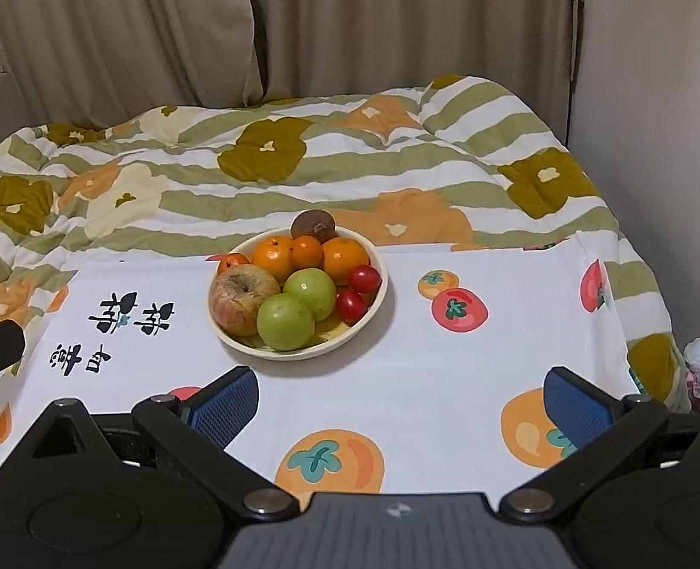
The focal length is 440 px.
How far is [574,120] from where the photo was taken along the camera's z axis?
132.7 centimetres

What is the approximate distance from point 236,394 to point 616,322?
1.219 ft

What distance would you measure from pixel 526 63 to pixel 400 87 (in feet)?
1.451

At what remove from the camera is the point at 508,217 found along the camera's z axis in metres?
0.827

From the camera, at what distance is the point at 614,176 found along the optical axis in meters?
1.098

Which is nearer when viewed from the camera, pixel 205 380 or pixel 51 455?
pixel 51 455

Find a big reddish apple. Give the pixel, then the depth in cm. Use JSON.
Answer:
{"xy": [244, 298], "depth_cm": 41.8}

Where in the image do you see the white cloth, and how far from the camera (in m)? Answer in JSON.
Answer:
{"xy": [450, 376], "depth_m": 0.406}

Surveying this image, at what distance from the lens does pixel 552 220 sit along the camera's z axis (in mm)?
797

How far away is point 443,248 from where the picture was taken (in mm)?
555

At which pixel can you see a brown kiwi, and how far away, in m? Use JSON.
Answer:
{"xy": [313, 224], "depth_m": 0.480}

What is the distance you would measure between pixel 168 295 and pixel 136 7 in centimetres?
120.8

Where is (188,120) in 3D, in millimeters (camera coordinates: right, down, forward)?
(-525, -512, 1292)

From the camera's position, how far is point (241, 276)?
43.5 centimetres

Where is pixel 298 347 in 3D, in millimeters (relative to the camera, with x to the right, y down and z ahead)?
(-47, 57, 402)

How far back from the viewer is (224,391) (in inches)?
4.42

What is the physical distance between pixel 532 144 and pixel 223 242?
0.754 m

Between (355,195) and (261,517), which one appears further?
(355,195)

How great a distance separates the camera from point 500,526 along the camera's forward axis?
0.051 m
